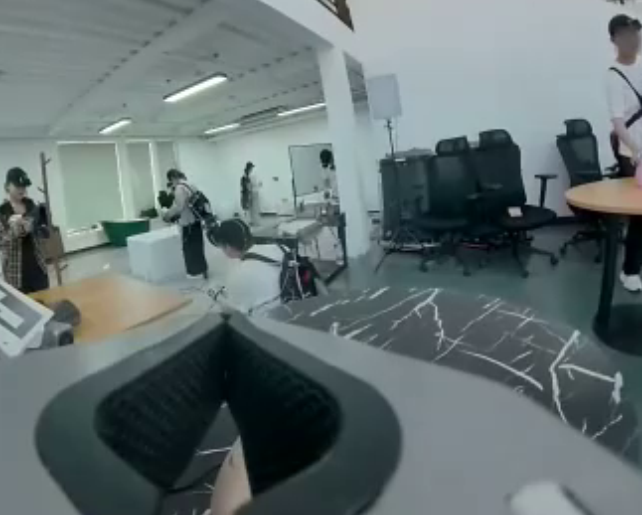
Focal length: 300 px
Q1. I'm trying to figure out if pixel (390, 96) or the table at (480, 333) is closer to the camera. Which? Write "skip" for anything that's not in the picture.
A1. the table at (480, 333)

